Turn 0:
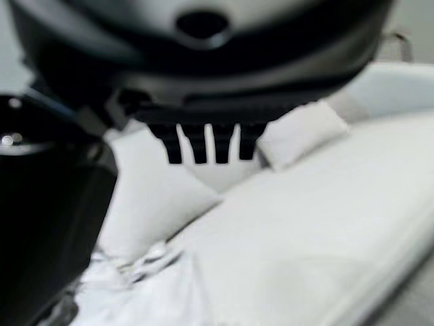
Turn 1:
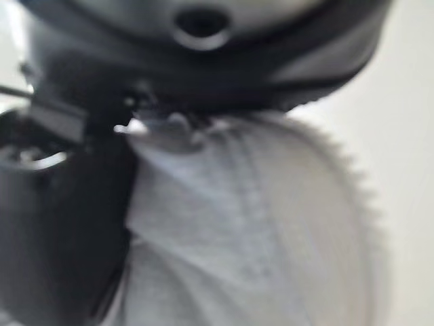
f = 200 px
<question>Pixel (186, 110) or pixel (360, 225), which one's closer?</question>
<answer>pixel (186, 110)</answer>
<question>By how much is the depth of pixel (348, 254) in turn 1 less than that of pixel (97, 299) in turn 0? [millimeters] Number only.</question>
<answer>281</answer>
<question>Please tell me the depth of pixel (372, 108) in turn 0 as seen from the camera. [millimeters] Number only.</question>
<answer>853</answer>
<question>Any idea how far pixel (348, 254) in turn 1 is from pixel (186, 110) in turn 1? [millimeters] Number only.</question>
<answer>87</answer>
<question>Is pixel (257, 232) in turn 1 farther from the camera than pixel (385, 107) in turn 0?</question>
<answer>Nope.</answer>
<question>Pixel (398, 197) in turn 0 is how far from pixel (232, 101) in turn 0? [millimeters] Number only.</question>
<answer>509</answer>
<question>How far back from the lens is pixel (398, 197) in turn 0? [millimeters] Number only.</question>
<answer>411</answer>
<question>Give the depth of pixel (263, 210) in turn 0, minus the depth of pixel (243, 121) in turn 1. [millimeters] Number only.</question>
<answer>470</answer>
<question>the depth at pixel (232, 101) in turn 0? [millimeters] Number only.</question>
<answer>63</answer>
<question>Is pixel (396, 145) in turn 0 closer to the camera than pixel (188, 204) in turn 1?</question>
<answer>Nope.</answer>
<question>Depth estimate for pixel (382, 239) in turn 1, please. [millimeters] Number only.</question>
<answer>156</answer>
